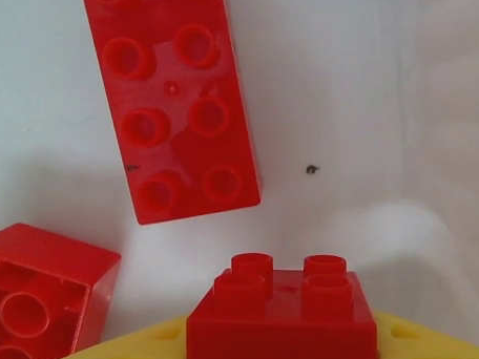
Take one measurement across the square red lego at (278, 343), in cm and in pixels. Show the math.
Actual span: about 3.0 cm
Opposite edges: (186, 343), (377, 343)
Span in pixels = 377 - 186 = 191 px
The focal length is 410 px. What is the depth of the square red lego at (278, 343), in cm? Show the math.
Depth = focal length * actual span / span in pixels = 410 * 3.0 / 191 = 6.4 cm
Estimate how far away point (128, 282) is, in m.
0.12
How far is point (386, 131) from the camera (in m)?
0.12
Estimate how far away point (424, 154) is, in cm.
12.2
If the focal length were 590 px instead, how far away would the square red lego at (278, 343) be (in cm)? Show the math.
Depth = focal length * actual span / span in pixels = 590 * 3.0 / 191 = 9.3 cm
